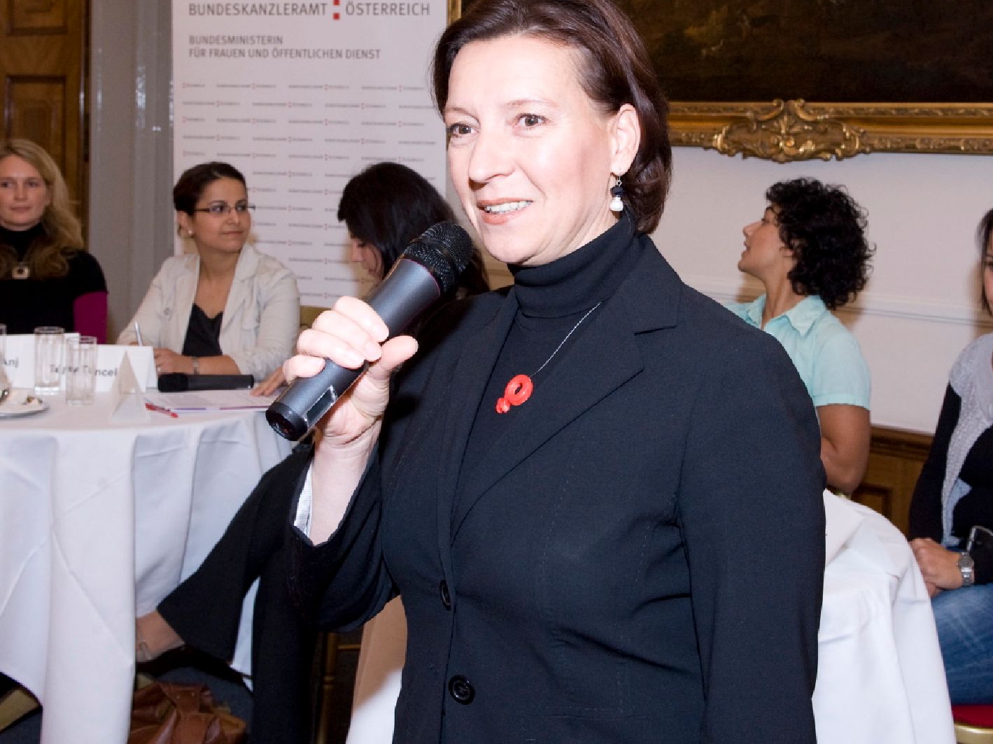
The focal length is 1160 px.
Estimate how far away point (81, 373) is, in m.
3.342
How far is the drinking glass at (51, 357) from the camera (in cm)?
345.3
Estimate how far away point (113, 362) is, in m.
3.516
